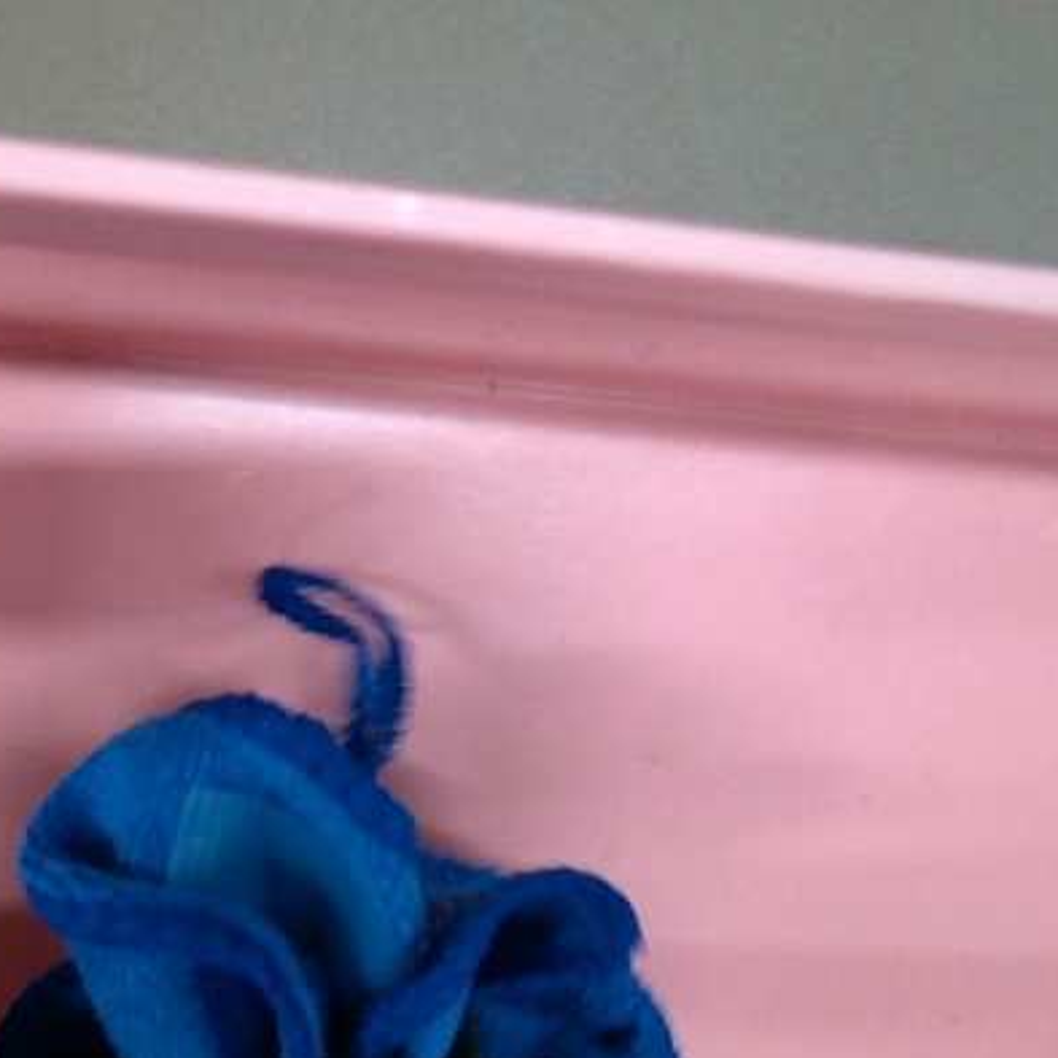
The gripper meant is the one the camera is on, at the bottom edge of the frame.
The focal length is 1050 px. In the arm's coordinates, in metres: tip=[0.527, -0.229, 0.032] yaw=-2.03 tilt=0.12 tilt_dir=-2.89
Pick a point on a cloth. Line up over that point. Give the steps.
Cloth: at (281, 965)
Spot straight below the gripper: (331, 1026)
Error right in the image ≈ -0.006 m
Error up in the image ≈ 0.032 m
Image right, in the arm's axes = (cos(yaw), sin(yaw)) = (cos(-2.03), sin(-2.03)) = (-0.443, -0.896)
Image up, in the arm's axes = (-sin(yaw), cos(yaw)) = (0.896, -0.443)
Move = error right · image right + error up · image up = -0.006 · (-0.443, -0.896) + 0.032 · (0.896, -0.443) = (0.031, -0.009) m
Goal = tip + move = (0.527, -0.229) + (0.031, -0.009) = (0.558, -0.238) m
Length of the move = √(0.031² + (-0.009)²) = 0.032 m
Lined up before moving (within 0.02 m)? 0.032 ≥ 0.02, so no
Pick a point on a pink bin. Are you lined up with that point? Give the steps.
Pink bin: at (814, 574)
Spot straight below the gripper: (331, 1026)
Error right in the image ≈ 0.085 m
Error up in the image ≈ 0.067 m
Image right, in the arm's axes = (cos(yaw), sin(yaw)) = (cos(-2.03), sin(-2.03)) = (-0.443, -0.896)
Image up, in the arm's axes = (-sin(yaw), cos(yaw)) = (0.896, -0.443)
Move = error right · image right + error up · image up = 0.085 · (-0.443, -0.896) + 0.067 · (0.896, -0.443) = (0.022, -0.106) m
Goal = tip + move = (0.527, -0.229) + (0.022, -0.106) = (0.549, -0.335) m
Length of the move = √(0.022² + (-0.106)²) = 0.108 m
Lined up (within 0.02 m)? 0.108 ≥ 0.02, so no
